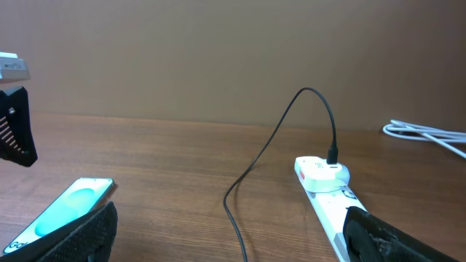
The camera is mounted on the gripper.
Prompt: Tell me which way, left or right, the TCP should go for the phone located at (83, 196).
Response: Confirmed: left.

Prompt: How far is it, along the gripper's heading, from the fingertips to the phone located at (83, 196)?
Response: Approx. 219 mm.

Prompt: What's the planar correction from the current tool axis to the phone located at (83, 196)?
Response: The gripper should go 233 mm to the left and 176 mm down.

